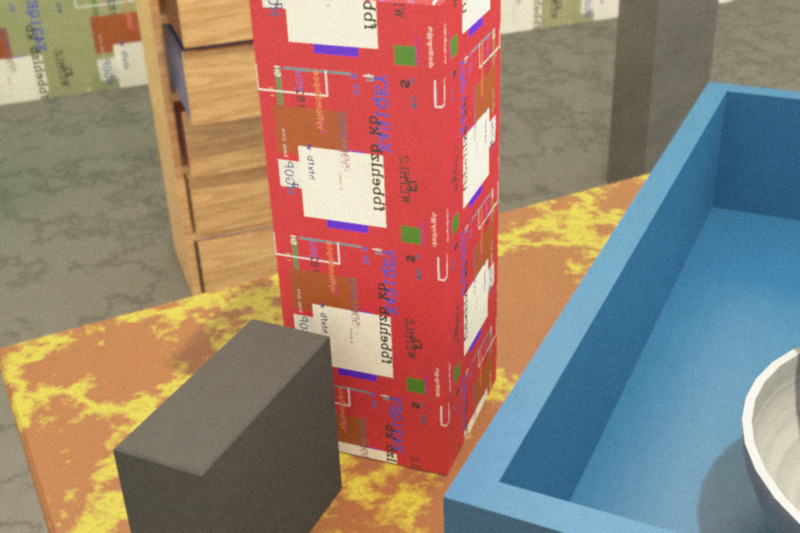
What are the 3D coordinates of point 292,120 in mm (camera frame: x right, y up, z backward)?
(-38, 51, -359)

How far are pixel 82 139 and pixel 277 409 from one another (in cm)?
242.8

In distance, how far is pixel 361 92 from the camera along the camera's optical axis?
344 mm

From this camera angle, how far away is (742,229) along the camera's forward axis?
1.914 feet

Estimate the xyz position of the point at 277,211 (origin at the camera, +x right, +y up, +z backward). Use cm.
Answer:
(-4.6, 2.0, -38.1)

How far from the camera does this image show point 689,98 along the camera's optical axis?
6.963 ft

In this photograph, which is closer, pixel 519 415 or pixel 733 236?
pixel 519 415

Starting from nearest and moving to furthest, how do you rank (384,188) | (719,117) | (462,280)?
(384,188), (462,280), (719,117)

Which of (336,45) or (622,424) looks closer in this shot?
(336,45)

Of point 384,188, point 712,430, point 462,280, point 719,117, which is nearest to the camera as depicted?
point 384,188

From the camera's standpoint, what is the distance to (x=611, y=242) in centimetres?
42.3

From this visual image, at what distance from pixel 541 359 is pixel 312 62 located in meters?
0.127

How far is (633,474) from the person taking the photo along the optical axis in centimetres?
40.5

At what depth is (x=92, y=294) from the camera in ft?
6.318

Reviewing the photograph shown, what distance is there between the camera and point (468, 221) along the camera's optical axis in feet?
1.269

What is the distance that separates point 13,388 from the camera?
1.564ft

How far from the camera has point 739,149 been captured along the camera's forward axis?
587 millimetres

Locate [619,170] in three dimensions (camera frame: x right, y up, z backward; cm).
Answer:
(47.6, 20.9, -222.5)

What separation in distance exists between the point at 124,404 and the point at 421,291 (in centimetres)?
16.8

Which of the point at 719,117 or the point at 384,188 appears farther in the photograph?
the point at 719,117

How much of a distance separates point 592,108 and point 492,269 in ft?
7.662

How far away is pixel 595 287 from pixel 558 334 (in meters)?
0.037

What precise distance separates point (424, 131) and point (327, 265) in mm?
70
